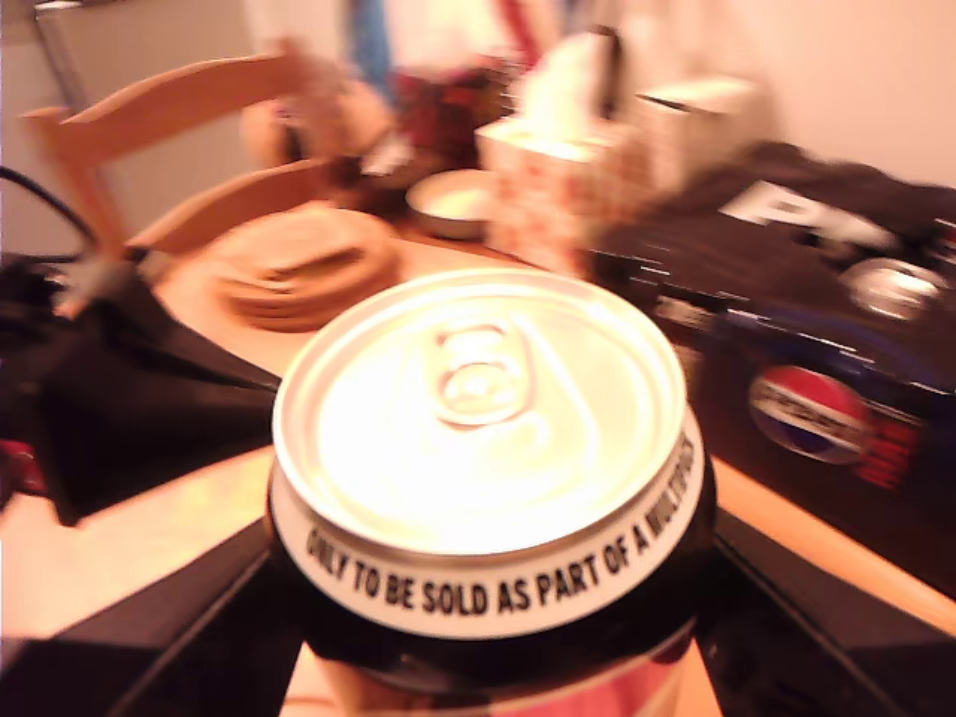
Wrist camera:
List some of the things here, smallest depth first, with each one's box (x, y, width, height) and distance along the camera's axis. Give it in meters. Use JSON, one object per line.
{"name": "Pepsi multipack", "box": [592, 143, 364, 453], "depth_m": 0.399}
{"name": "tissue box", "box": [638, 76, 121, 118], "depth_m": 0.589}
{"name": "tissue box", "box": [477, 117, 176, 159], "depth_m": 0.615}
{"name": "wooden chair", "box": [24, 40, 317, 218], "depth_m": 0.705}
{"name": "small round bowl", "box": [406, 170, 85, 70], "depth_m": 0.749}

